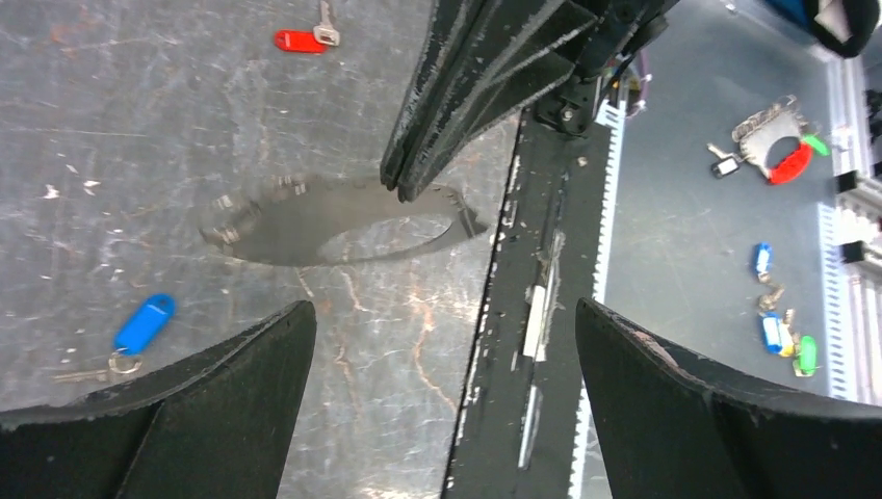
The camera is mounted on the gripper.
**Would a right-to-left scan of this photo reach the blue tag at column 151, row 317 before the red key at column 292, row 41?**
No

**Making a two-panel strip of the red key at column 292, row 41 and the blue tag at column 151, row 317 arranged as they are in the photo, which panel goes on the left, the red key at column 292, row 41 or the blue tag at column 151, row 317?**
The blue tag

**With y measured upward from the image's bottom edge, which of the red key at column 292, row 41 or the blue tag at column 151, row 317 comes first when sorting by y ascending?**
The blue tag

